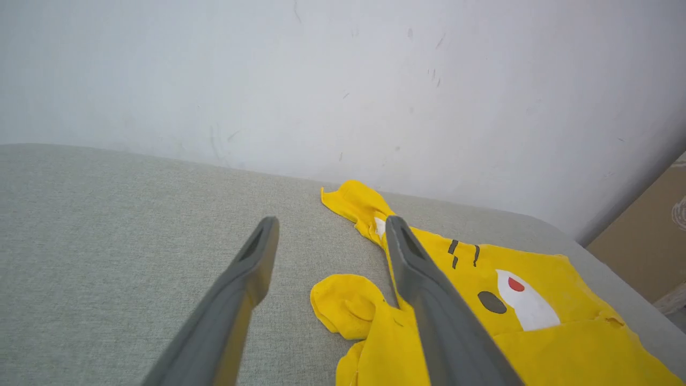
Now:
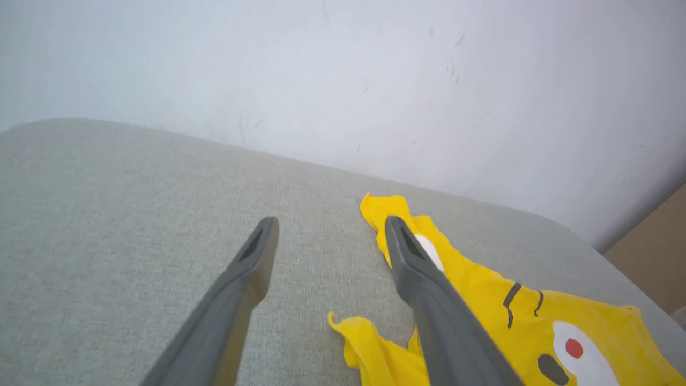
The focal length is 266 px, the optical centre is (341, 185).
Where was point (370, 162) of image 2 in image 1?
[353, 171]
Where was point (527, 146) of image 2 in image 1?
[510, 146]
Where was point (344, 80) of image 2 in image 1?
[322, 87]
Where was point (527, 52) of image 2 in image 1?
[507, 52]
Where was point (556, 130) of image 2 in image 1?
[537, 130]
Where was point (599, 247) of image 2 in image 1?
[581, 241]
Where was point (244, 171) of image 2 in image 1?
[215, 196]
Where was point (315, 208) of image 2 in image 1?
[297, 235]
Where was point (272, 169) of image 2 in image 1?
[247, 190]
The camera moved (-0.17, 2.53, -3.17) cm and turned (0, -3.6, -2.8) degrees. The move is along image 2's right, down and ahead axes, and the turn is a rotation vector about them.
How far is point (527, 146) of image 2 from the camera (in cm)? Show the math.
Same point in image 1: (510, 146)
Lens distortion: small
Corrected for the turn = (510, 146) rotated by (0, 3.6, 2.8) degrees = (536, 153)
Disparity in x = 536 − 527 = 9 px, too small to triangulate
Depth ≈ 67.4 cm
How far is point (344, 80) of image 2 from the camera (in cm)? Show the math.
Same point in image 1: (322, 87)
Lens distortion: small
Corrected for the turn = (322, 87) rotated by (0, 3.6, 2.8) degrees = (344, 87)
Disparity in y = 87 − 80 = 7 px, too small to triangulate
Depth ≈ 53.9 cm
